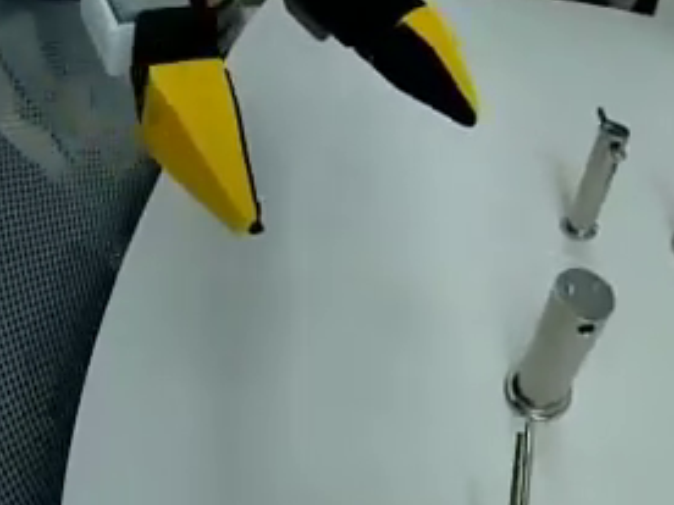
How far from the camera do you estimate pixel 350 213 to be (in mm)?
256

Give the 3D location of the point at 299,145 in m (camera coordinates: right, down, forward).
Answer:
(-0.024, -0.062, 0.299)

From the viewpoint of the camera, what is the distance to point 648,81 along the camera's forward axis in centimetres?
34.1

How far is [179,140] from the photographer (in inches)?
4.40

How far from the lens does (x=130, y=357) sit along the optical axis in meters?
0.215

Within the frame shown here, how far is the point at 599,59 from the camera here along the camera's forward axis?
1.191ft

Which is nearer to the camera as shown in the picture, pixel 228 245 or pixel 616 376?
pixel 616 376

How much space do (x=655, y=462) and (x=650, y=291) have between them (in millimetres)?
87

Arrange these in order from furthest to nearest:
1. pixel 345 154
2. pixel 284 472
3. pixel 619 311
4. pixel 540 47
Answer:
pixel 540 47
pixel 345 154
pixel 619 311
pixel 284 472

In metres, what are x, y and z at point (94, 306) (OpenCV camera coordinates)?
(-0.136, 0.024, 0.263)

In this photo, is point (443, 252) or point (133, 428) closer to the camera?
point (133, 428)

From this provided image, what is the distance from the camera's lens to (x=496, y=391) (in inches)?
7.28

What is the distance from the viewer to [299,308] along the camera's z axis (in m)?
0.221

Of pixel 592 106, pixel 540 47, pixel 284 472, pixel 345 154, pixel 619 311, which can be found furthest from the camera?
pixel 540 47

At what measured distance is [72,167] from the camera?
263 mm

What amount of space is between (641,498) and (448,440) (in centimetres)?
7.6

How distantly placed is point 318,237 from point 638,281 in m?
0.154

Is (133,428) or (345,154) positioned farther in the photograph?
(345,154)

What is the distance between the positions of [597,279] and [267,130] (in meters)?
0.228

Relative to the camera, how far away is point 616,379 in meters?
0.181

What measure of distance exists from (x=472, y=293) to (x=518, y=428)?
6.4cm

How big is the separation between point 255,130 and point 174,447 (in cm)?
19.6

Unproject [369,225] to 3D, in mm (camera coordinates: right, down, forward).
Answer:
(16, -13, 250)
